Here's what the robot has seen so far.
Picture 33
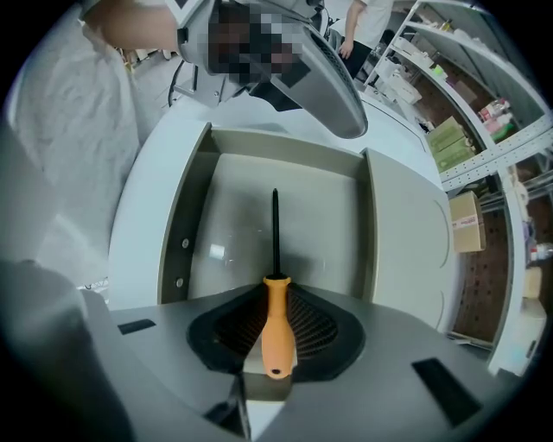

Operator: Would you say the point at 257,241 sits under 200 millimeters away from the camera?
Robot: Yes
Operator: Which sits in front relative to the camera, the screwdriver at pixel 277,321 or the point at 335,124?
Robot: The point at 335,124
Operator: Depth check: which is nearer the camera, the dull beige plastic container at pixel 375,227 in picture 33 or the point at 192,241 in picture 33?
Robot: The dull beige plastic container at pixel 375,227 in picture 33
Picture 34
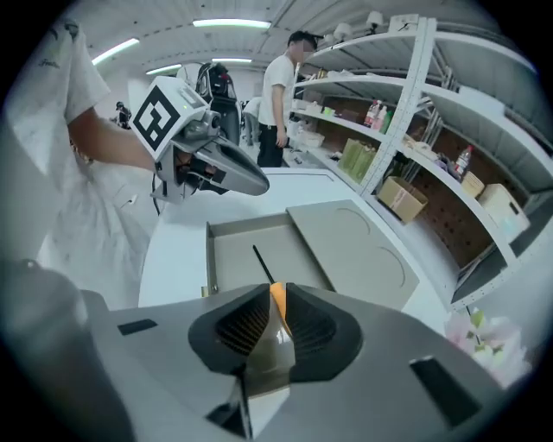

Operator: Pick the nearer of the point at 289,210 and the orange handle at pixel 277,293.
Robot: The orange handle at pixel 277,293
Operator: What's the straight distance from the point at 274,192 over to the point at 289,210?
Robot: 138 millimeters
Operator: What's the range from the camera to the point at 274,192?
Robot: 354 millimeters
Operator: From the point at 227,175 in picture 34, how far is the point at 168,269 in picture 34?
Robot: 177 millimeters
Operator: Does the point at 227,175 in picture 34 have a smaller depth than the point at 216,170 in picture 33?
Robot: No
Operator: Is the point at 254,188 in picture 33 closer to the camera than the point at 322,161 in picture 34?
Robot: Yes
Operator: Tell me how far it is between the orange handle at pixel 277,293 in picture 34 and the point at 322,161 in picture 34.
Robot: 1466 millimeters
